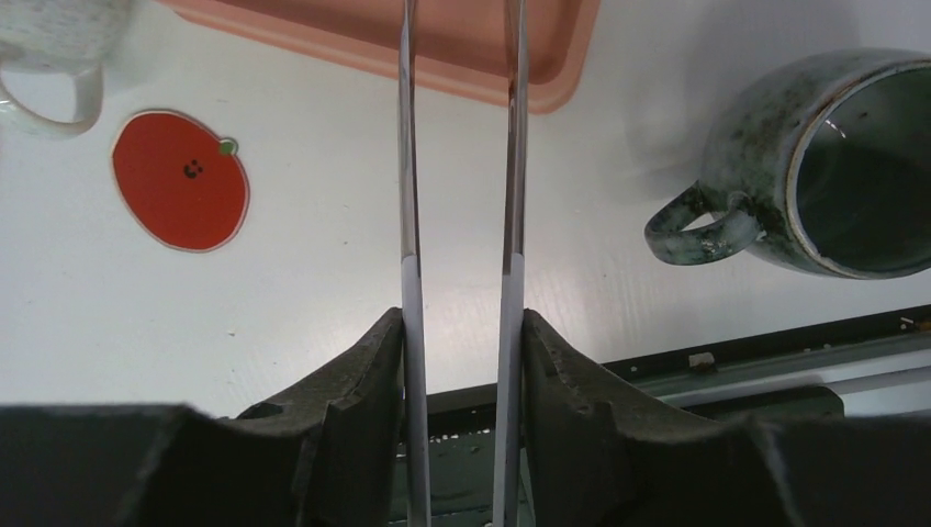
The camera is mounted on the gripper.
Which way, left or right, would the cream mug at (59, 33) travel in the picture if someone kicked it straight at the green mug at (812, 187)?
Answer: right
Treated as a south-up map, would the green mug at (812, 187) lie to the north of the cream mug at (59, 33)?
Answer: yes
Which side of the frame should the arm head for if it wants to touch the green mug at (812, 187): left or right?
Answer: right
